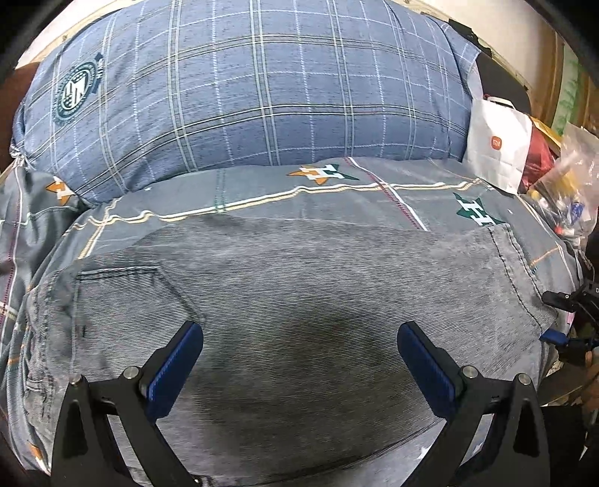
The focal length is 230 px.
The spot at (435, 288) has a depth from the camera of 20.1cm.
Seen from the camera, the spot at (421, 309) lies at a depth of 18.5cm.
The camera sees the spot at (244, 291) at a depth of 17.7cm.
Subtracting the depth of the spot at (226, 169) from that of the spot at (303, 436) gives -26.5cm.
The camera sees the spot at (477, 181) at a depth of 37.3cm.
